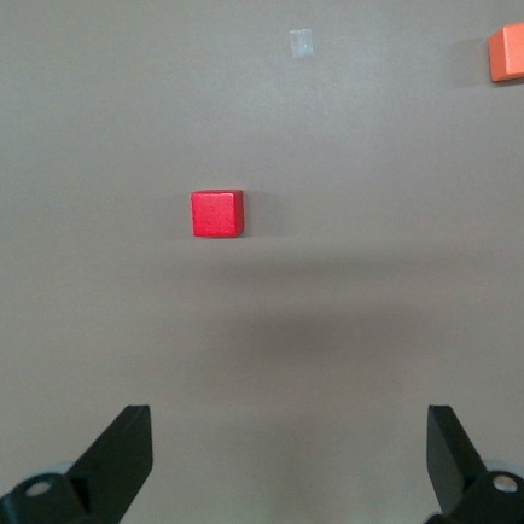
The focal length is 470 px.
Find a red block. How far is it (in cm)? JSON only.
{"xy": [215, 209], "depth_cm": 51.3}
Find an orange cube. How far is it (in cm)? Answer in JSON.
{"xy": [522, 46], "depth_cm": 48.0}
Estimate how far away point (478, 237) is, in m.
0.561
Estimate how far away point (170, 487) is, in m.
0.625
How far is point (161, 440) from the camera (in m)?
0.613
